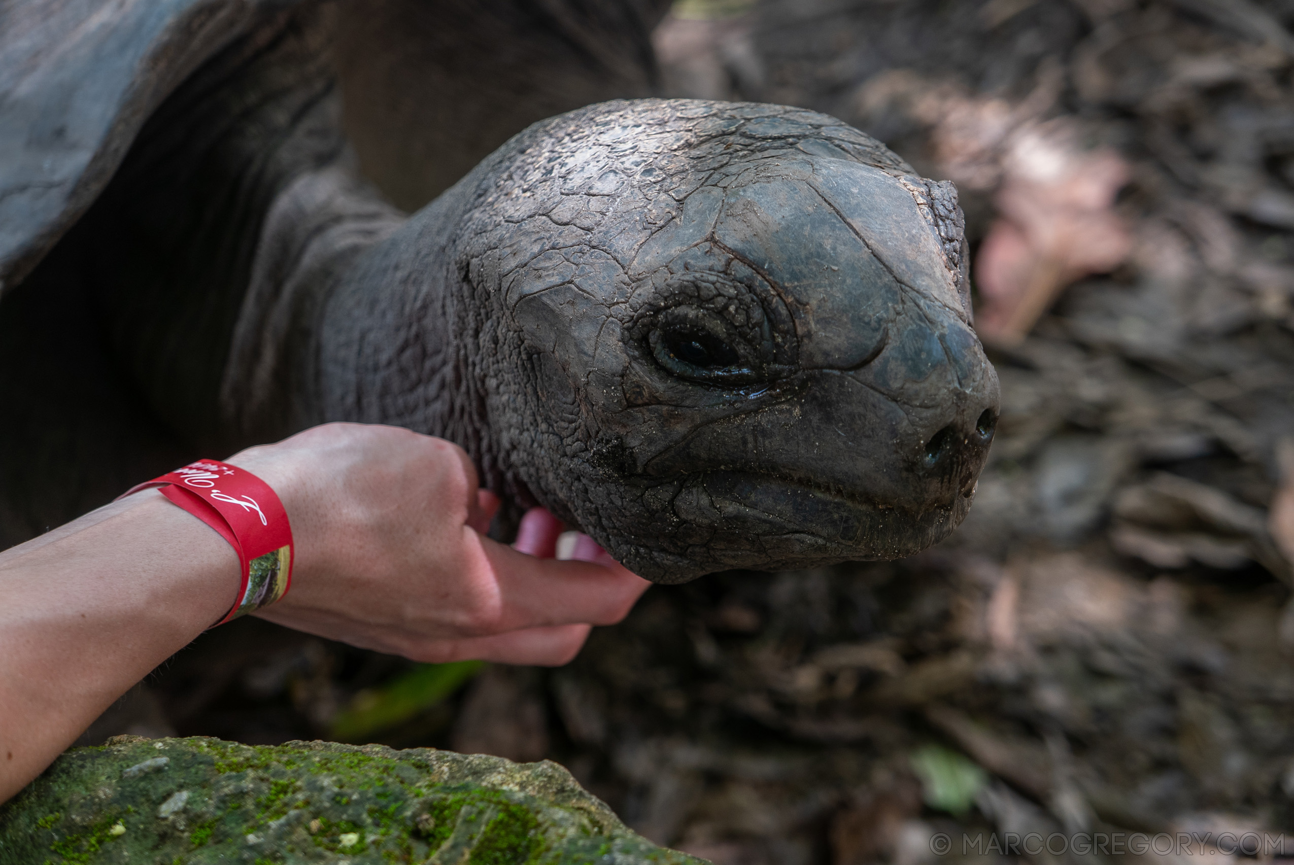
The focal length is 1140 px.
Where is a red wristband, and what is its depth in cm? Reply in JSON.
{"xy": [237, 525], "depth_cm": 35.9}
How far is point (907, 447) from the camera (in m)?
0.325
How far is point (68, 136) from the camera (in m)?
0.434
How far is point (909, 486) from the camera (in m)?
0.331
